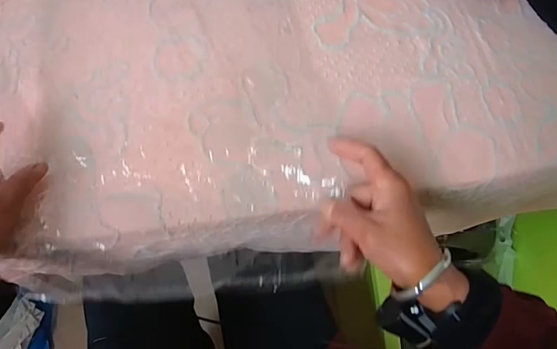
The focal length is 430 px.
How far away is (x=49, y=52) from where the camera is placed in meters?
0.390

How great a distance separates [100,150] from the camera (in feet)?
1.173

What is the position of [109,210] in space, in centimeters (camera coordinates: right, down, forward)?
(-14.0, 3.0, 33.8)

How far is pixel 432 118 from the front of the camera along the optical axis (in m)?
0.423

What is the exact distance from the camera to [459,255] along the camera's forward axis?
0.915m

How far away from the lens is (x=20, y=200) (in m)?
0.303

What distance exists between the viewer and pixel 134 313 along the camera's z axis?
20.43 inches

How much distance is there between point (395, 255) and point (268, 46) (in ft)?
0.784

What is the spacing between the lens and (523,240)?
95.4 centimetres

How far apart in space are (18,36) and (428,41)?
1.524 feet

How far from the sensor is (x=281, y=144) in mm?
386

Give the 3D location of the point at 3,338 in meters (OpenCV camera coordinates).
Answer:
(-0.643, 0.404, 0.823)

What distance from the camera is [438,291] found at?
30.5 centimetres

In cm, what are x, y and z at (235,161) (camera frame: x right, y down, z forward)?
(-3.7, -1.1, 37.0)
